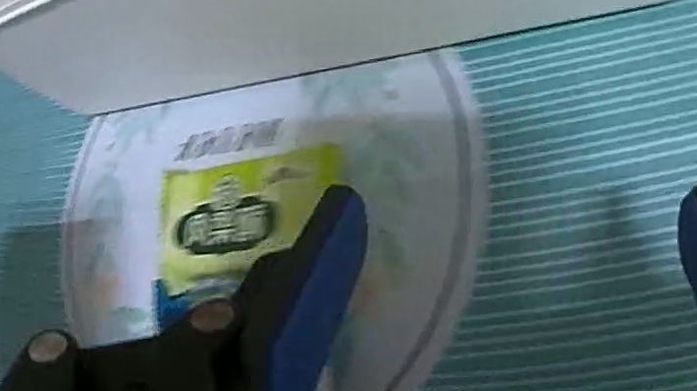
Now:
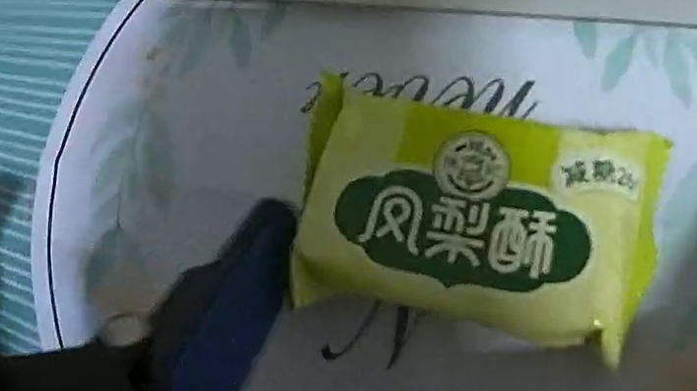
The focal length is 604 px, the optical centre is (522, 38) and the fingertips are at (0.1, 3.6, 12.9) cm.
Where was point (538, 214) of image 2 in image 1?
[255, 206]
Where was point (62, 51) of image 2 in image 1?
[66, 158]
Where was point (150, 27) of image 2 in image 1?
[108, 132]
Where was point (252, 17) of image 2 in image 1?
[155, 114]
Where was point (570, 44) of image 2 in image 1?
[300, 92]
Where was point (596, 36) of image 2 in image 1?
[316, 83]
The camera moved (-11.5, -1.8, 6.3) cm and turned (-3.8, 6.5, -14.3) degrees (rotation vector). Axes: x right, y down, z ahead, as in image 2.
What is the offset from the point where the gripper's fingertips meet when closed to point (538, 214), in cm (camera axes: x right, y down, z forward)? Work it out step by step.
In image 1: (255, 206)
Lens distortion: too large to triangulate
Estimated depth ≈ 10.0 cm
Right of the camera = (x − centre x) × depth / focal length = (538 − 522) × 10.0 / 604 = 0.3 cm
Down from the camera = (y − centre y) × depth / focal length = (214 − 38) × 10.0 / 604 = 2.9 cm
Offset = (right, down, depth) − fingertips = (0.3, 2.9, 10.0) − (0.1, 3.6, 12.9) = (0.2, -0.7, -2.9) cm
Between the fingers? maybe
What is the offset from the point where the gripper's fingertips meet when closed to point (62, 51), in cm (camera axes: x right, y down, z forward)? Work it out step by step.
In image 1: (66, 158)
Lens distortion: too large to triangulate
Estimated depth ≈ 13.4 cm
Right of the camera ≈ -13.0 cm
Down from the camera ≈ 0.4 cm
Offset = (right, down, depth) − fingertips = (-13.0, 0.4, 13.4) − (0.1, 3.6, 12.9) = (-13.1, -3.2, 0.5) cm
Between the fingers? no
